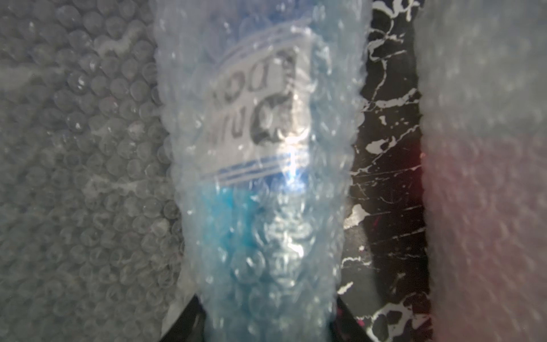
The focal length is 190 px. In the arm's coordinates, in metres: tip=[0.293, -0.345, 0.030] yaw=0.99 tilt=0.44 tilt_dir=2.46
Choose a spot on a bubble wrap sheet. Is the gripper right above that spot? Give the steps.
Bubble wrap sheet: pixel (481, 46)
Where the gripper would land: (265, 257)
Error right in the picture ≈ 0.066 m
Error up in the picture ≈ 0.086 m
Picture right, in the arm's axes = (cos(yaw), sin(yaw)) = (cos(0.99), sin(0.99)) = (0.549, 0.836)
Picture up, in the arm's axes = (-sin(yaw), cos(yaw)) = (-0.836, 0.549)
Move = error right × picture right + error up × picture up = 0.066 × (0.549, 0.836) + 0.086 × (-0.836, 0.549) = (-0.036, 0.102) m
Target = tip + move = (0.293, -0.345) + (-0.036, 0.102) = (0.257, -0.243) m
Length of the move = √((-0.036)² + 0.102²) = 0.108 m
Lined up (within 0.02 m)? 0.108 ≥ 0.02, so no
